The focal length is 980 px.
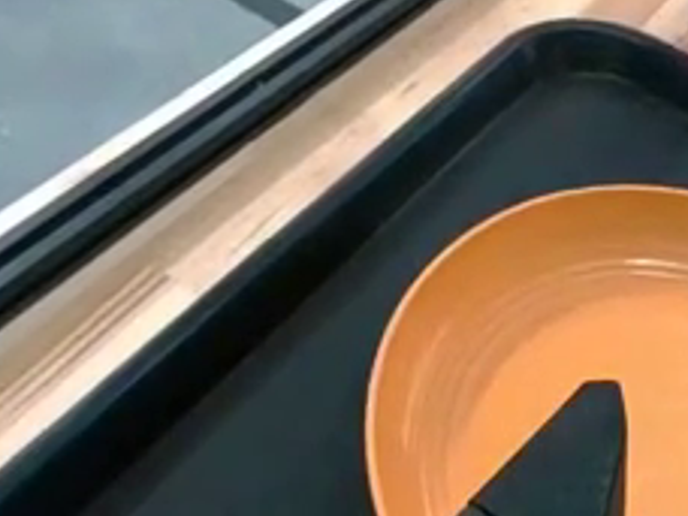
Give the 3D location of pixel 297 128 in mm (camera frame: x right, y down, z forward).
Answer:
(-20, -61, 476)

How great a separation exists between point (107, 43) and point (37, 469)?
158.3 centimetres

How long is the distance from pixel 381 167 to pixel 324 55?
0.291 feet

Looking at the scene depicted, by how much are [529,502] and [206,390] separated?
12.39 inches

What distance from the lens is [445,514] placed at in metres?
0.344

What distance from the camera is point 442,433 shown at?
0.361 m

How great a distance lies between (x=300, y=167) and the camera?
46.0cm

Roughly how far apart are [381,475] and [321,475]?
0.133 ft

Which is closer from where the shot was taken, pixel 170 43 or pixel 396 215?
pixel 396 215

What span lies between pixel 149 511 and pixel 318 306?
10.3cm

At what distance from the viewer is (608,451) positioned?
3.27 inches

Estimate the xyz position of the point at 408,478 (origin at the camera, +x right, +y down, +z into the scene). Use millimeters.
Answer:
(23, 76, 340)

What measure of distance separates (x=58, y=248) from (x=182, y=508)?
11.5cm

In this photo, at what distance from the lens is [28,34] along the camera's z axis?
72.15 inches

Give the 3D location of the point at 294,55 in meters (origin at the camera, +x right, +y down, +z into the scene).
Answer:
(-0.022, -0.098, 0.493)

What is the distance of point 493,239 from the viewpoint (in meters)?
0.396

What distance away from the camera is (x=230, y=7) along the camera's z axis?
192.6cm

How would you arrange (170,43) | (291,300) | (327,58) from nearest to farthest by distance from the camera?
(291,300)
(327,58)
(170,43)

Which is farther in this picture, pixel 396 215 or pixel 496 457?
pixel 396 215

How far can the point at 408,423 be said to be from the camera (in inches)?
13.92

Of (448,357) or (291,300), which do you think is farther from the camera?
(291,300)

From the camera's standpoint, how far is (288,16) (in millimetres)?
1916

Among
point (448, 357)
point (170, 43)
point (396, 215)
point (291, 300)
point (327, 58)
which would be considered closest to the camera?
point (448, 357)
